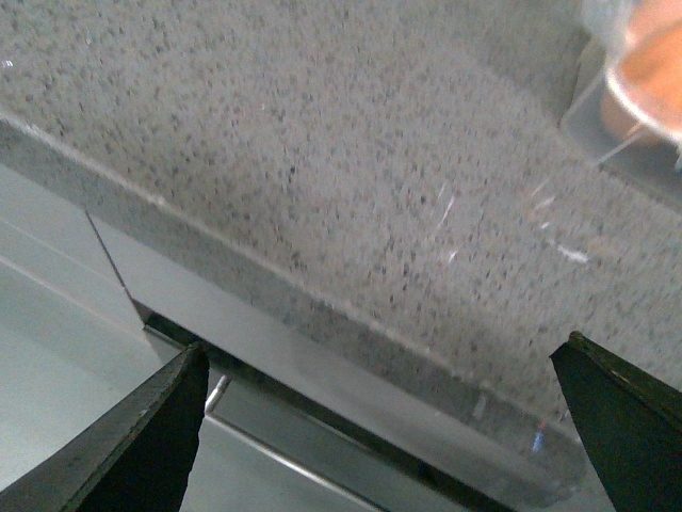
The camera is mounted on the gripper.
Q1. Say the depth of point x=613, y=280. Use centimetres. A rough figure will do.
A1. It's roughly 18 cm from the lens.

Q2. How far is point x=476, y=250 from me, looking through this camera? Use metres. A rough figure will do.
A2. Its depth is about 0.17 m.

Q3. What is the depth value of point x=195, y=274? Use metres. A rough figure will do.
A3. Estimated at 0.16 m.

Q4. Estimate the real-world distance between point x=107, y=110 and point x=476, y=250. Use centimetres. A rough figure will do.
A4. The distance is about 15 cm.

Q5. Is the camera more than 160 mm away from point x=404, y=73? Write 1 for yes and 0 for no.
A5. 1

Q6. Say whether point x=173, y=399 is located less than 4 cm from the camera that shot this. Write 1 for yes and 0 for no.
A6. 0

